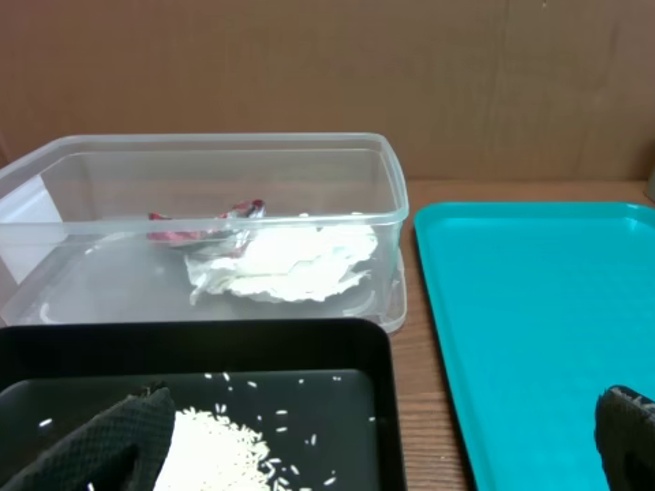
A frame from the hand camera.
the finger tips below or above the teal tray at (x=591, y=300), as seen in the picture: below
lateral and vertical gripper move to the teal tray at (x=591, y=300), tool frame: 0.182 metres right, 0.145 metres down
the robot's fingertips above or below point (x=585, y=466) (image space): above
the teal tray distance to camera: 0.395 metres
